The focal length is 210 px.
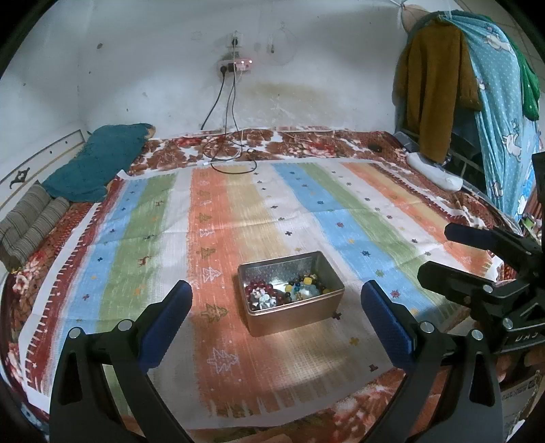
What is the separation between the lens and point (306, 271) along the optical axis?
0.358 m

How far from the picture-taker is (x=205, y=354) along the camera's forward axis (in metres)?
0.235

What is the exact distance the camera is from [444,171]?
2.821 ft

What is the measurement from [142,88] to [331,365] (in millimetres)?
1342

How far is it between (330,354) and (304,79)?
1.258 metres

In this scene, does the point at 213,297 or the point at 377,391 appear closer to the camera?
the point at 377,391

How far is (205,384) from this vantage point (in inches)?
7.79

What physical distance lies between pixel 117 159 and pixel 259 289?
82.9 centimetres

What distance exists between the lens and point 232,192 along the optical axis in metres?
0.624

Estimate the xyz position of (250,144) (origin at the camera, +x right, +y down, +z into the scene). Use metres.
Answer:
(-0.128, -0.402, 0.988)

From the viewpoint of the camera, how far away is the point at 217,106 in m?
0.972

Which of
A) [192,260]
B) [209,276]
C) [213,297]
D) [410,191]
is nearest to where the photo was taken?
[213,297]

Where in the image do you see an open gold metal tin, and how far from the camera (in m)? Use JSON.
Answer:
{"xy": [293, 315], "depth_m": 0.266}

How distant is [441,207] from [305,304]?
2.562ft

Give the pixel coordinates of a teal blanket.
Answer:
(98, 164)

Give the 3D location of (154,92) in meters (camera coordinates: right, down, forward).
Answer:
(-0.654, -0.710, 0.821)

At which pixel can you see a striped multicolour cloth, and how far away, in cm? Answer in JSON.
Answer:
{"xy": [238, 211], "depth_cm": 54.7}

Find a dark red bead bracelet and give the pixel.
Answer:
(259,285)

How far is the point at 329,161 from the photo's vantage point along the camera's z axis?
3.085 ft

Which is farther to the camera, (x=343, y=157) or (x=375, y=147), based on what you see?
(x=375, y=147)

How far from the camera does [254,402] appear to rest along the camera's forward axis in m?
0.185
